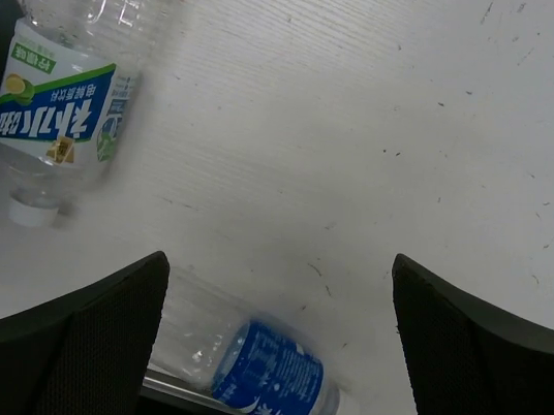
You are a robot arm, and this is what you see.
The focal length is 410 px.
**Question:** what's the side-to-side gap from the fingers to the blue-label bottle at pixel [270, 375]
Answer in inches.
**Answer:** 0.5 in to the left

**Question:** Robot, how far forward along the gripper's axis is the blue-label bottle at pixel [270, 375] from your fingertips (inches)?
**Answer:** 0.6 in

